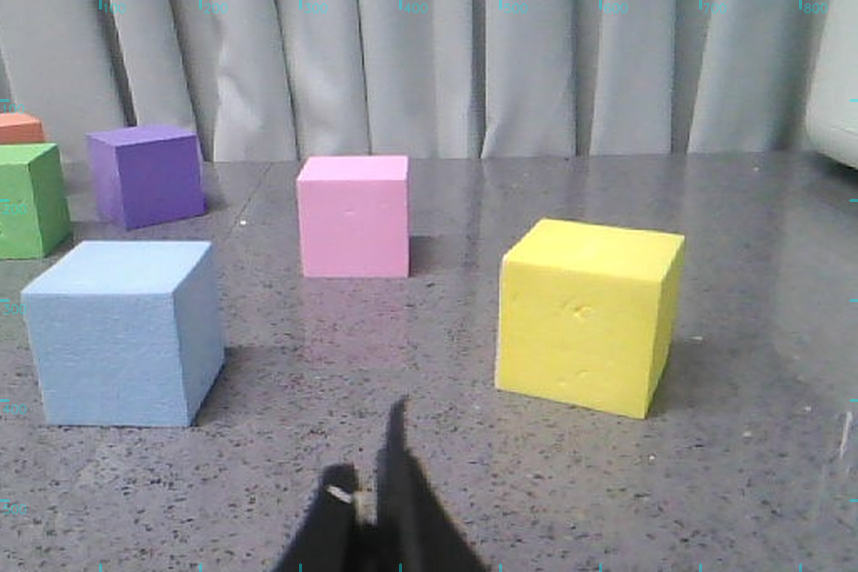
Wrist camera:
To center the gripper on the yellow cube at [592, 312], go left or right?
right
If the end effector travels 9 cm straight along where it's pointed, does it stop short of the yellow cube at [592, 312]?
yes
